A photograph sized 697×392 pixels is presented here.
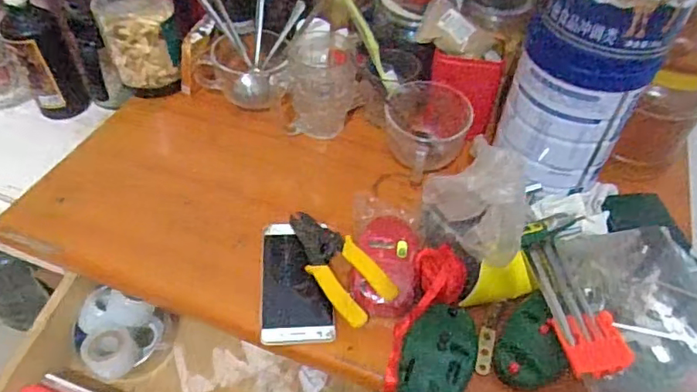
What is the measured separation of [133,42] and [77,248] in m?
0.305

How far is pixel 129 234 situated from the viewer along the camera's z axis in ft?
1.993

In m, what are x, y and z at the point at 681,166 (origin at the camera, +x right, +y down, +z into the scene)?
(0.401, -0.036, 0.666)

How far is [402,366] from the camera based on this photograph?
487 millimetres

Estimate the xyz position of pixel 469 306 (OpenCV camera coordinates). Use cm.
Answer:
(11.6, 10.6, 52.9)

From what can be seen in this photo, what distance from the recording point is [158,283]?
1.868 feet

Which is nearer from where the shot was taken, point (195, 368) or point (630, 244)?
point (630, 244)

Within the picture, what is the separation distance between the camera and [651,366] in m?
0.454

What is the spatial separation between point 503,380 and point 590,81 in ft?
0.926

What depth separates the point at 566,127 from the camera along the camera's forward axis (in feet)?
1.778

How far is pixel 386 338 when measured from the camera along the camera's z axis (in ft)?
1.709

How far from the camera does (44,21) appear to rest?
71.5 cm

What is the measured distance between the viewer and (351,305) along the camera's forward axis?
520 millimetres

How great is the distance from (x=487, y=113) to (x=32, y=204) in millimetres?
536

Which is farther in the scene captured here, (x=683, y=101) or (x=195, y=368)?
(x=195, y=368)

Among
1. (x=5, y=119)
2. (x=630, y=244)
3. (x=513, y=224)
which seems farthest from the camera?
(x=5, y=119)

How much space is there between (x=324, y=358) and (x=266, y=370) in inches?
7.48

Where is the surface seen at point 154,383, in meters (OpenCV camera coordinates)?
(-0.234, 0.227, 0.668)

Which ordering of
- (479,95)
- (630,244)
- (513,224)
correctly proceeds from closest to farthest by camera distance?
(513,224) → (630,244) → (479,95)

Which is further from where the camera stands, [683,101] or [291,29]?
[291,29]

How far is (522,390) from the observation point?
1.612ft

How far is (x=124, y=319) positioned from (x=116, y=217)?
12.7 cm

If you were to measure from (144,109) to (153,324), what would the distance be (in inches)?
10.88
